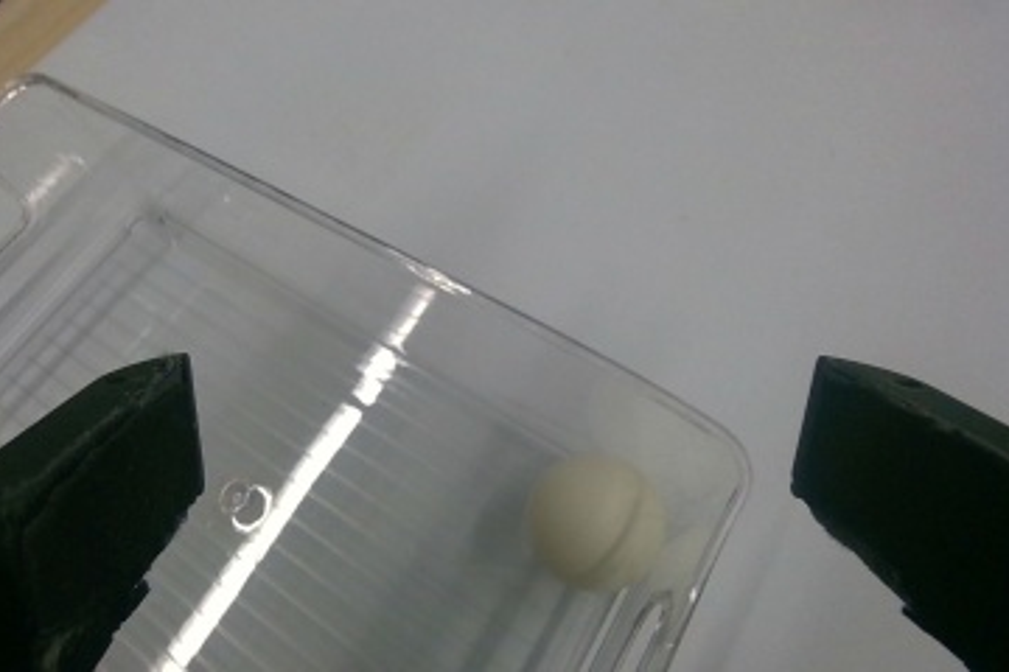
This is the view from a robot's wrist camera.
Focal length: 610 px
The small white ball at column 592, row 522 measures 3.7cm across.
The range from the camera to the small white ball at column 592, row 522 is 16.8cm.
